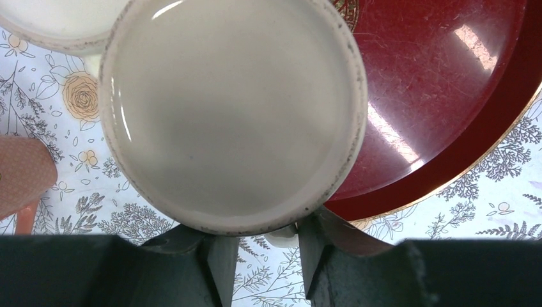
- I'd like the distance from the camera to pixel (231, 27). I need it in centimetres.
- 7 centimetres
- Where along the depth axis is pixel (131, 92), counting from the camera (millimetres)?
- 77 millimetres
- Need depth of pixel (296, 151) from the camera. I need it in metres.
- 0.08 metres
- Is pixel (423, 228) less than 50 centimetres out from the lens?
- yes
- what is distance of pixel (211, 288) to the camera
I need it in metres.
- 0.08 metres
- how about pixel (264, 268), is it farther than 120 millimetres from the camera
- yes
